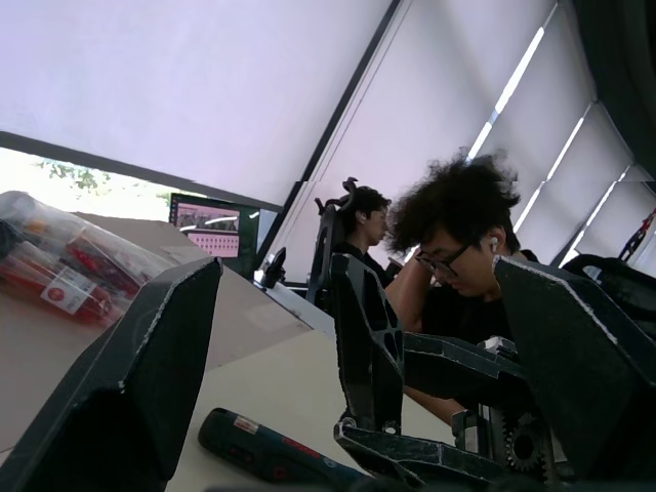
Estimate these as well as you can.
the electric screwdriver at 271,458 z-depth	328 millimeters
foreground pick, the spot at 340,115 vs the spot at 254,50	The spot at 254,50
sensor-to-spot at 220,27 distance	936 millimeters
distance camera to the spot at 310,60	1235 millimeters
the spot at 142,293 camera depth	75 millimeters
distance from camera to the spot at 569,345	74 millimeters
